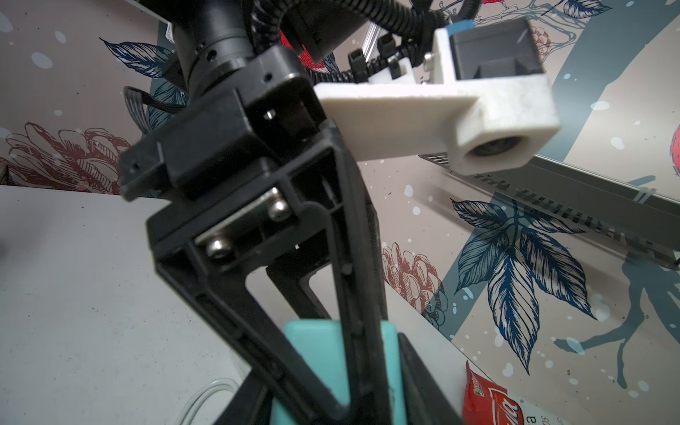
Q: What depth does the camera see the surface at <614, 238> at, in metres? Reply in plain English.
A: I'd estimate 0.439 m.
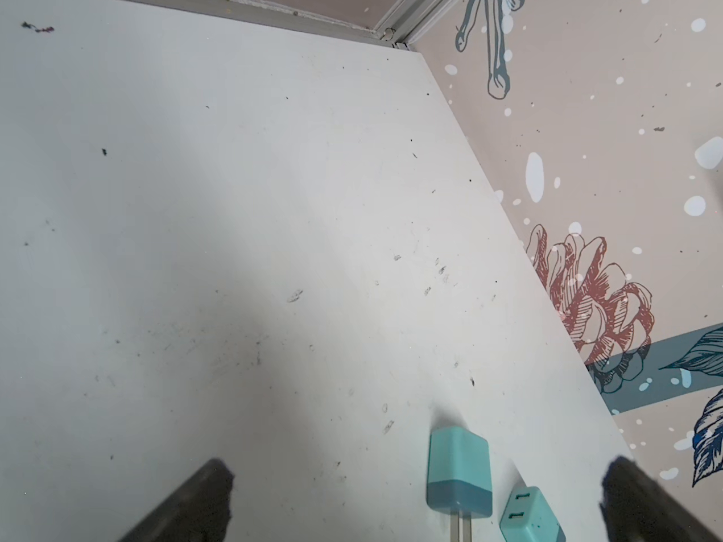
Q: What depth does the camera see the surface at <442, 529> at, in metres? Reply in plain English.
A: I'd estimate 0.250 m.
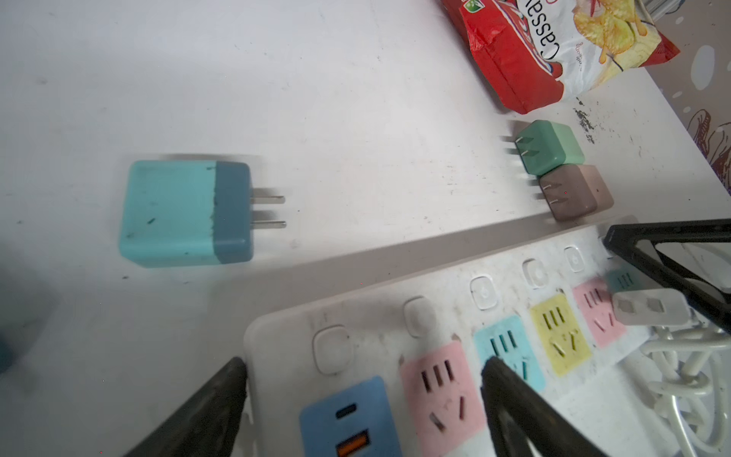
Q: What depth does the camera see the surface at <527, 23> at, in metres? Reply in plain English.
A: I'd estimate 0.285 m.
